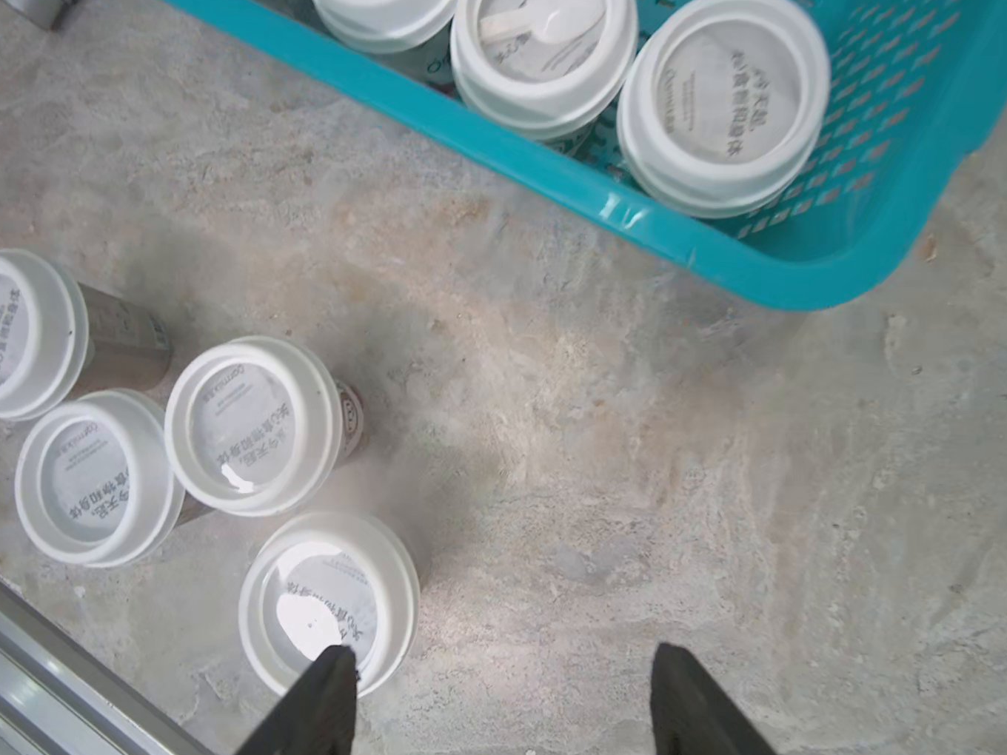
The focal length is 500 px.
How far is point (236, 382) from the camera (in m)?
0.208
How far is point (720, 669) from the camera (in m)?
0.245
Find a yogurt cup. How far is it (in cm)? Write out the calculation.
Location: (724, 99)
Opposite edges: (637, 56), (814, 144)
Span in pixels = √((814 − 637)² + (144 − 56)²) = 198 px
True span ≈ 6.9 cm
Depth = focal length × true span / span in pixels = 500 × 6.9 / 198 = 17.4 cm
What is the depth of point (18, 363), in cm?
22.4
